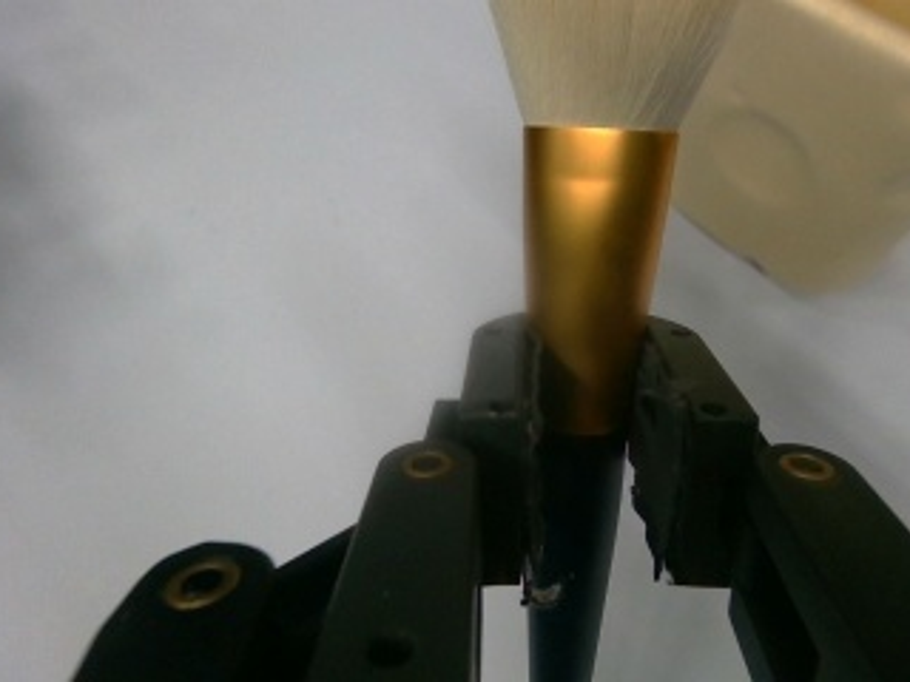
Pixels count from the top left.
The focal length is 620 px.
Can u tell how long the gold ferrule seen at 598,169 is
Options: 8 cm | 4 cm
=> 4 cm
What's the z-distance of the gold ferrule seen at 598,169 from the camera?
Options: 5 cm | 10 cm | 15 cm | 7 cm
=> 7 cm
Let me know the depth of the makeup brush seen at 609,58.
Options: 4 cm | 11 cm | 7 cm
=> 7 cm
